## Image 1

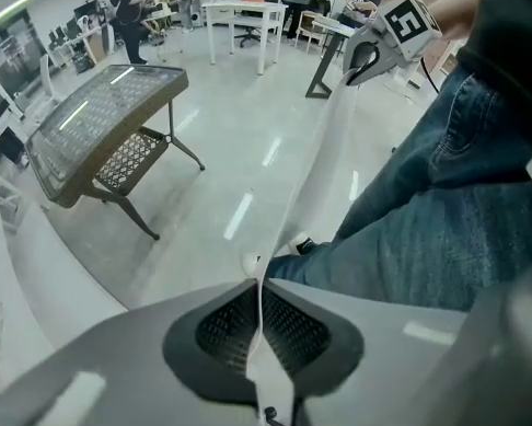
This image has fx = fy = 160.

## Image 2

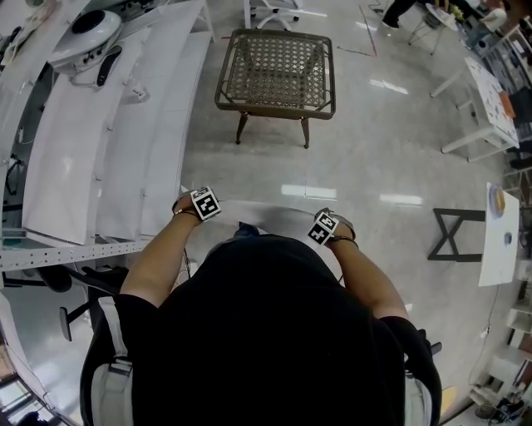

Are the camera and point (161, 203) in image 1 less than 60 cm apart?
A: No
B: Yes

A

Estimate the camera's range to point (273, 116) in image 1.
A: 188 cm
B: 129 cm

B

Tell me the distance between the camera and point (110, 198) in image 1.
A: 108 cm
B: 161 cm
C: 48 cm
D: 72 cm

C

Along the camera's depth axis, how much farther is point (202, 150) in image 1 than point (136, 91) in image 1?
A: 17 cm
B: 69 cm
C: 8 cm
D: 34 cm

B

